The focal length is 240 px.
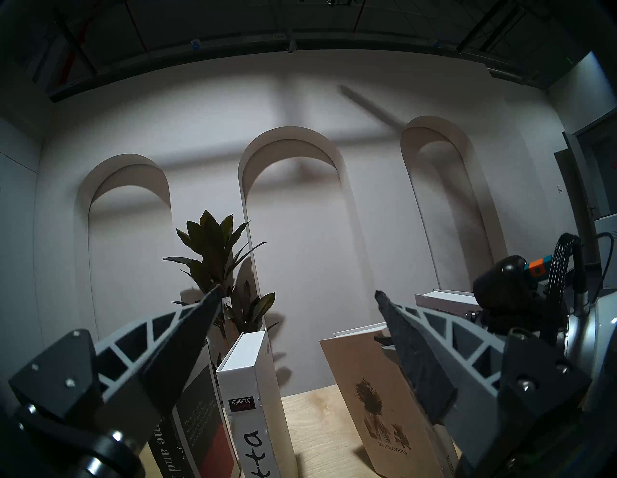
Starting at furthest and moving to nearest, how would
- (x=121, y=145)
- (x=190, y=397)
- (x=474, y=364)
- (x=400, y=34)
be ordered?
(x=400, y=34)
(x=121, y=145)
(x=190, y=397)
(x=474, y=364)

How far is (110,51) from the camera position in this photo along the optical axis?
2641mm

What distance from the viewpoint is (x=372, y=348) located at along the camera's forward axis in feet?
0.873

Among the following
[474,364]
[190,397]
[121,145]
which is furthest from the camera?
[121,145]

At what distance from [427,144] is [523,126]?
167.8 cm

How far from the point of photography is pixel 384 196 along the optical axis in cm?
172.4

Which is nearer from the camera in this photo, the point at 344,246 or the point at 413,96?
the point at 344,246

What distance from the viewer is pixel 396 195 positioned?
1737 mm

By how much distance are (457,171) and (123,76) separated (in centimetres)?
318.9

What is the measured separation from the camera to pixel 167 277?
163.1 cm

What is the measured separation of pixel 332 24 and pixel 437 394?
4.756 meters

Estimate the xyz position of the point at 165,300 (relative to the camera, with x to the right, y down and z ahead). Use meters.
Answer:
(-0.981, 0.456, 1.600)

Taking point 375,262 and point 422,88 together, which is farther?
point 422,88

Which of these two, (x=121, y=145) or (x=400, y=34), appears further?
(x=400, y=34)

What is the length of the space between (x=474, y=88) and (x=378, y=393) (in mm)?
3041

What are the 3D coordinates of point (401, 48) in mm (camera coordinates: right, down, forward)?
(1011, -1917, 2063)

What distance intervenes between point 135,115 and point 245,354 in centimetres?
216.2

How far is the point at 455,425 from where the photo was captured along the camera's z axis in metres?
0.065

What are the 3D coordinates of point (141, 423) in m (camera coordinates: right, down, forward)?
(-0.053, 0.062, 0.062)

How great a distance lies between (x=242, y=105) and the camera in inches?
68.60

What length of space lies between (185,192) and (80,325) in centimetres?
121.2

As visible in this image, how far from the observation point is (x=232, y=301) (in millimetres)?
1384

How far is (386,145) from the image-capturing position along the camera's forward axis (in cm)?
180.7
